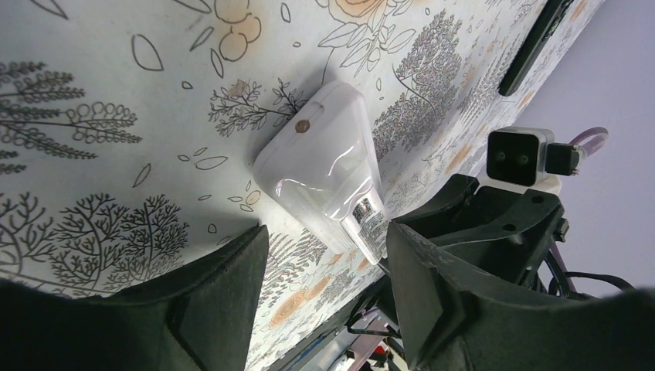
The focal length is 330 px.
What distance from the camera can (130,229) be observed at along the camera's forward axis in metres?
0.093

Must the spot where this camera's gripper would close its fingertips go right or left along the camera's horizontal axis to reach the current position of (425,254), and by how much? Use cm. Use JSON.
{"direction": "right", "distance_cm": 3.2}

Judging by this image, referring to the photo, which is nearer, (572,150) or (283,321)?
(572,150)

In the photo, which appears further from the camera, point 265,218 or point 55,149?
point 265,218

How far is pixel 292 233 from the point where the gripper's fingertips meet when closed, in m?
0.036

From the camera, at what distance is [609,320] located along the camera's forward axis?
35mm

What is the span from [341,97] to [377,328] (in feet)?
1.955

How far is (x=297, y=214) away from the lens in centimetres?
12.8

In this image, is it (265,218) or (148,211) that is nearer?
(148,211)

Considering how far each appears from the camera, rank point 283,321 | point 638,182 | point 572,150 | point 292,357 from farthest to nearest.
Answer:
point 638,182 → point 292,357 → point 283,321 → point 572,150

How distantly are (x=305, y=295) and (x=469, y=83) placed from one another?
0.714 ft

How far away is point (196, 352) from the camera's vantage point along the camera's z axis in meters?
0.075

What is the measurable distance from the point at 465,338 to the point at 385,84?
121mm

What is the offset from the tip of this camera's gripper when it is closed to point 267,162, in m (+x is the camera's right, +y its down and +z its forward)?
(-0.019, -0.028, -0.037)

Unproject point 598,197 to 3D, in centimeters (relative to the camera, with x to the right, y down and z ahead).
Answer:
(54.5, 1.7, 66.5)

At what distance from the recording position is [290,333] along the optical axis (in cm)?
31.8

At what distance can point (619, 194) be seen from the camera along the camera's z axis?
64.6 centimetres

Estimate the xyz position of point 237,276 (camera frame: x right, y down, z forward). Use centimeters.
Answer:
(-2.9, 2.8, 10.6)

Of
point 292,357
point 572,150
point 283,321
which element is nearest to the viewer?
point 572,150

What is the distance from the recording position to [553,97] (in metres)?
0.685

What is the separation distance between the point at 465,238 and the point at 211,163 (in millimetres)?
153

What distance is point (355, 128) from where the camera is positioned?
0.120 metres

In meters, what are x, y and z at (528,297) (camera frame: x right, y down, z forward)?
(0.041, 0.022, 0.068)

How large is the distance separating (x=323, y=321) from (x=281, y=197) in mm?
345

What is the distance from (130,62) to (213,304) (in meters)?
0.059

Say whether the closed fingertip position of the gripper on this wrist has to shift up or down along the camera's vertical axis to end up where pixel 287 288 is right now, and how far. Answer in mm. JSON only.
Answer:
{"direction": "down", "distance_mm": 51}

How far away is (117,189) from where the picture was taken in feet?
0.272
